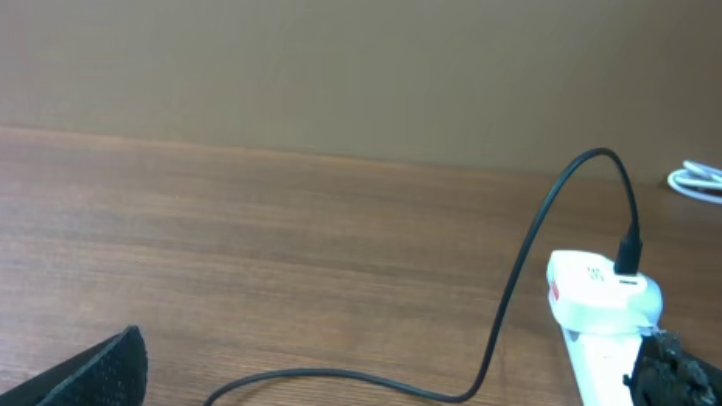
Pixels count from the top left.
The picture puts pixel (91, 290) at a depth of 0.401 meters.
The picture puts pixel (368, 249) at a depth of 0.464 meters.
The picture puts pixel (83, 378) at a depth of 0.080 meters.
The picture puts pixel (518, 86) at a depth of 0.581 meters.
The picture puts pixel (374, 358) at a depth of 0.347 meters.
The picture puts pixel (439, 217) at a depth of 0.521 meters.
